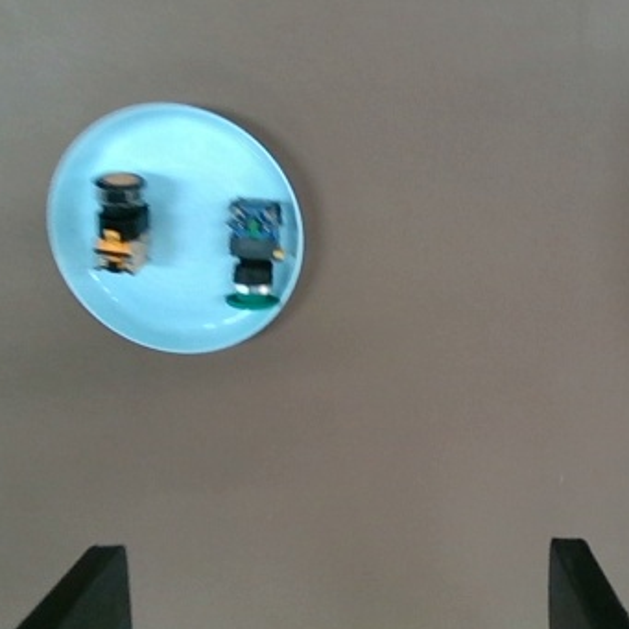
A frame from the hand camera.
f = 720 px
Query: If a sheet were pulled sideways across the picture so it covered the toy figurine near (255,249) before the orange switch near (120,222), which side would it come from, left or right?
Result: Right
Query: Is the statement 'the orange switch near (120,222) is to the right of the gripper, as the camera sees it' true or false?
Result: False
